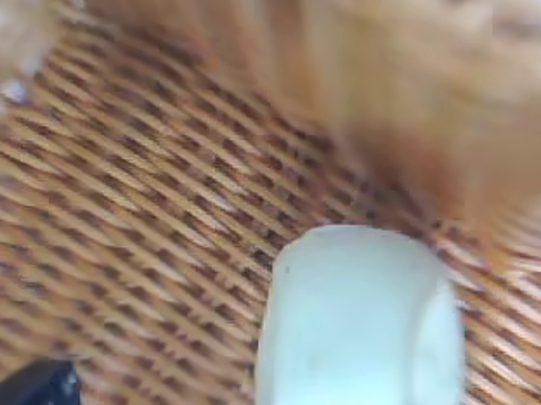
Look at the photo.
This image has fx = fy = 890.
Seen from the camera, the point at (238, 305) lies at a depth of twenty-four centimetres.
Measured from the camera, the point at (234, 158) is twenty-five centimetres away.
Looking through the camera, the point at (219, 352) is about twenty-four centimetres away.
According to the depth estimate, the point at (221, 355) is twenty-four centimetres from the camera.
